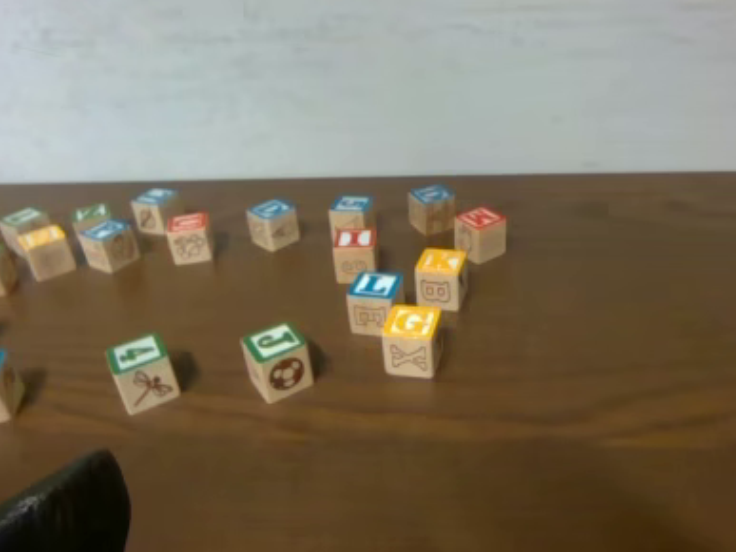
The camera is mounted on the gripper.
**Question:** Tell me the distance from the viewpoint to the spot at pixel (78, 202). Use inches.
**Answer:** About 25.0 in

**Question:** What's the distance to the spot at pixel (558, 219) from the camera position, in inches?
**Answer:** About 20.2 in

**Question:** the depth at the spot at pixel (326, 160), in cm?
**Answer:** About 62.4 cm

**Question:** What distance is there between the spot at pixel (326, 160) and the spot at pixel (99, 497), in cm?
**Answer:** About 55.2 cm

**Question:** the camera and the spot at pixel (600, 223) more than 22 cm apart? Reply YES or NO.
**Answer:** YES

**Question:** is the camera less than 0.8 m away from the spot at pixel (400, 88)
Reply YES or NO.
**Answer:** YES

